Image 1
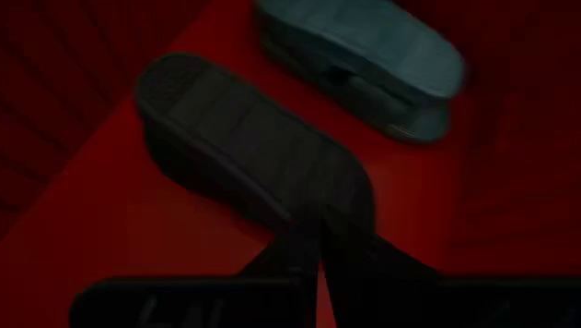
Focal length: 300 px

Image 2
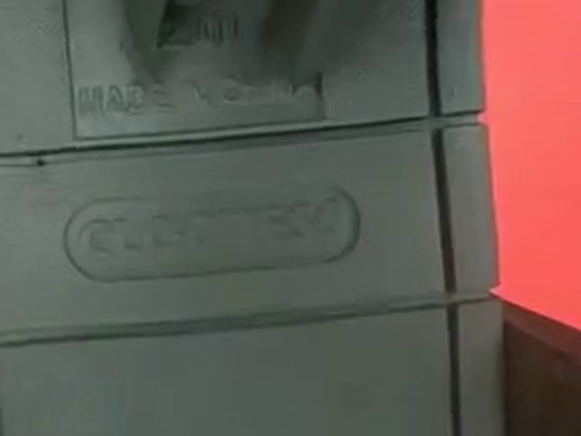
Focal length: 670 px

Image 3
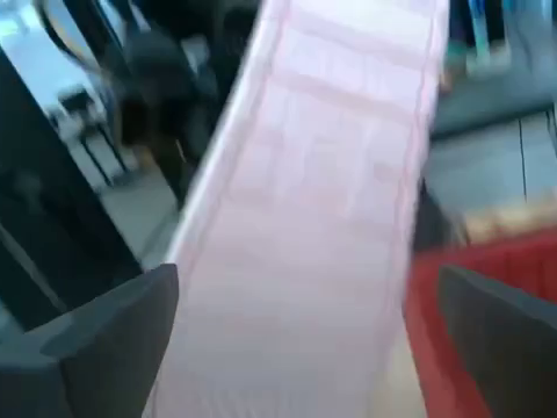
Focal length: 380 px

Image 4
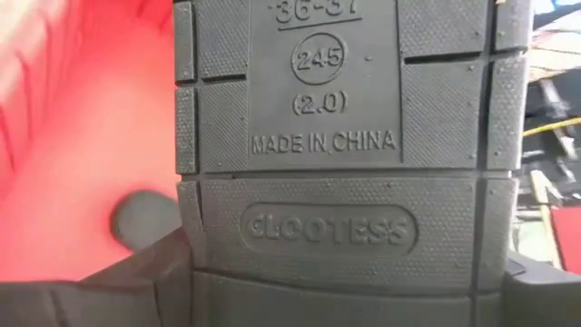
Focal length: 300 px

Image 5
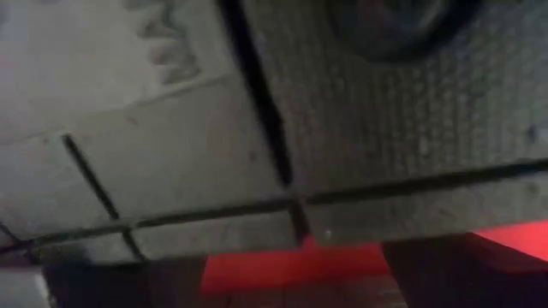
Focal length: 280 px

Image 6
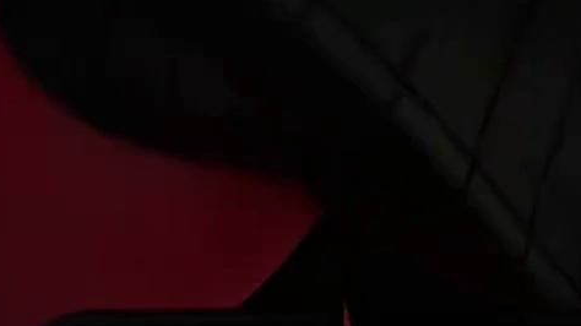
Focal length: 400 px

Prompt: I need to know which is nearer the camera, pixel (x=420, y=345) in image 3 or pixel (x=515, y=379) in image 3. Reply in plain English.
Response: pixel (x=515, y=379) in image 3

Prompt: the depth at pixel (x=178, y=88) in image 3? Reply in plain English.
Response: Close to 23.5 centimetres.

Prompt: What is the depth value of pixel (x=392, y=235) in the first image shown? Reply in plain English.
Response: Pixel (x=392, y=235) in the first image shown sits about 31.8 centimetres away.

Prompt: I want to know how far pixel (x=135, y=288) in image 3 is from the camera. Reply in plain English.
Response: Looks like 8.6 centimetres.

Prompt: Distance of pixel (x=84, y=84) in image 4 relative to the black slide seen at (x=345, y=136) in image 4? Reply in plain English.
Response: They're about 41.0 centimetres apart.

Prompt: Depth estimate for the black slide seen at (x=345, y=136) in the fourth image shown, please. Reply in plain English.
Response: The black slide seen at (x=345, y=136) in the fourth image shown sits about 6.7 centimetres away.

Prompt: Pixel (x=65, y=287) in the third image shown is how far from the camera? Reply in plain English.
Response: Roughly 222.2 centimetres.

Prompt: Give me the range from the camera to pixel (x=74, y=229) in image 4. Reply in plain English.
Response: Roughly 32.4 centimetres.

